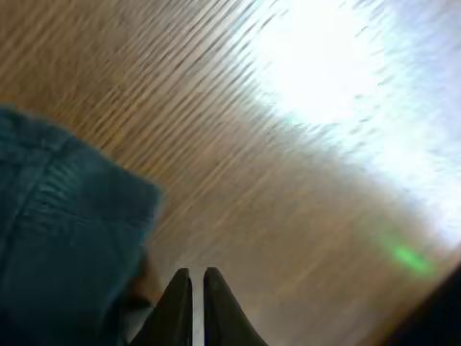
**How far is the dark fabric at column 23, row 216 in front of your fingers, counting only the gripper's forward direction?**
0.5 cm

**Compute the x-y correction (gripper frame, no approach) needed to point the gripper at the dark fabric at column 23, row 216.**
5.1 cm left, then 2.1 cm up

